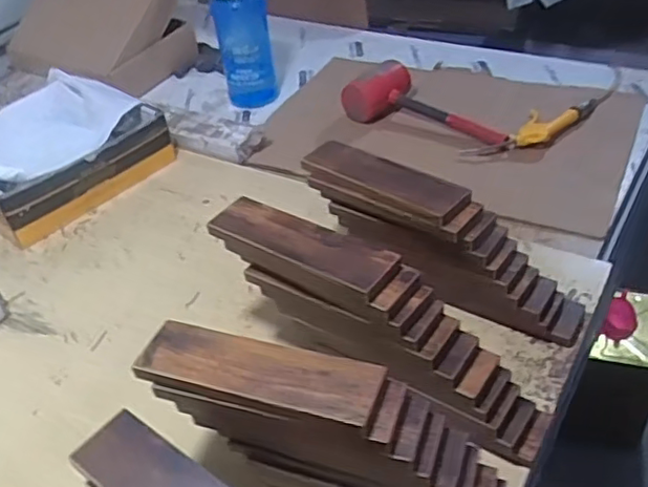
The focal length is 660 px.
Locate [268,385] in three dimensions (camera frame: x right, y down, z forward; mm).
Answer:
(-46, 119, 549)

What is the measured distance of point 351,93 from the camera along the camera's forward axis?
4.101ft

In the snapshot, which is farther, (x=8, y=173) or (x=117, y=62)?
(x=117, y=62)

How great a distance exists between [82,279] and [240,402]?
507mm

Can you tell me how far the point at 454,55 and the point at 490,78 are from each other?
0.516 ft

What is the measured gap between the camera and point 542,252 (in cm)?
89.1

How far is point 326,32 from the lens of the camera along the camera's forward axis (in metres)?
1.678

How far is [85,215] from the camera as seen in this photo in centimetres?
107.4

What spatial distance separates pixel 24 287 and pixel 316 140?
1.823 feet

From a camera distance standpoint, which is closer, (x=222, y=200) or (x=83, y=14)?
(x=222, y=200)

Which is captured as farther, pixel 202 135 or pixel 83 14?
pixel 83 14

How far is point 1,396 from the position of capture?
31.24 inches

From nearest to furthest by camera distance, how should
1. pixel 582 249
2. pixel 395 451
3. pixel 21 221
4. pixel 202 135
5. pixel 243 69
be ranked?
pixel 395 451 → pixel 582 249 → pixel 21 221 → pixel 202 135 → pixel 243 69

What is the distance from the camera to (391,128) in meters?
1.220

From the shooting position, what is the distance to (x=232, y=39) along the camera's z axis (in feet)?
4.308

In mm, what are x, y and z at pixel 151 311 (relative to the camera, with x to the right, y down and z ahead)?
(-233, 91, 888)

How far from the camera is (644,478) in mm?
1605

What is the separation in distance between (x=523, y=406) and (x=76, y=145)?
0.795m

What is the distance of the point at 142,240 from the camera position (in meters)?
1.015

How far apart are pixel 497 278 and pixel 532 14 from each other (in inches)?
62.40

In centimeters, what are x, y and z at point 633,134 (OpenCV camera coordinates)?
(53.2, -18.6, 113.0)

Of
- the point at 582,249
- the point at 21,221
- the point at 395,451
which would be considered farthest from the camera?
the point at 21,221

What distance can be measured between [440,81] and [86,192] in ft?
2.426
